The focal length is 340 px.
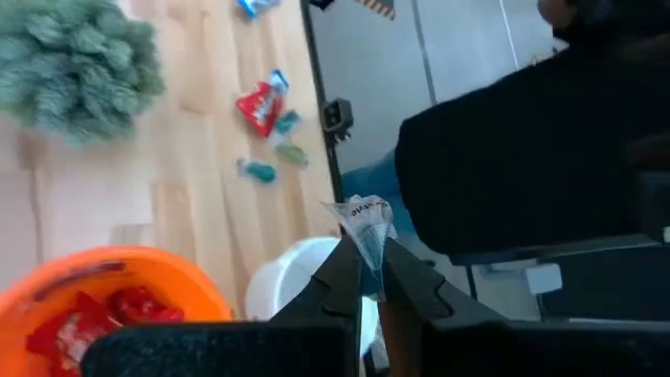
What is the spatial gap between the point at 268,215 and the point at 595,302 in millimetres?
1730

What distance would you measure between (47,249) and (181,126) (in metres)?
0.194

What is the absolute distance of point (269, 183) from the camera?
0.493 m

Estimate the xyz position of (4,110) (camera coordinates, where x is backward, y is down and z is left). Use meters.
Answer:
(-0.264, -0.064, 0.261)

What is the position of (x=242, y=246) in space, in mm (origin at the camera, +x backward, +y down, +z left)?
(-449, 73, 127)

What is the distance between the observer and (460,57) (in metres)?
2.782

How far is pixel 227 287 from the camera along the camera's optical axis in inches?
16.79

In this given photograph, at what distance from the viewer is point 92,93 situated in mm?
282

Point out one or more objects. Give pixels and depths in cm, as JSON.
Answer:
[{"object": "white bowl", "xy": [298, 278], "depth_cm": 48.5}]

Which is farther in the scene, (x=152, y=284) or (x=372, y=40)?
(x=372, y=40)

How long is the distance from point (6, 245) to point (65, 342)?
107mm

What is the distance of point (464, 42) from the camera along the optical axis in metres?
2.889

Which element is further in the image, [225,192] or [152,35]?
[225,192]

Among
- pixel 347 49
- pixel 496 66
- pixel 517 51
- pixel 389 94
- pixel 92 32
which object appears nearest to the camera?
pixel 92 32

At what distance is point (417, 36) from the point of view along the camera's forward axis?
2441mm

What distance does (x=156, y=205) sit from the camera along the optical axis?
394mm

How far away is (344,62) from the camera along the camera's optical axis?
189.7 centimetres

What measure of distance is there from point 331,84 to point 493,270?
3.944 feet
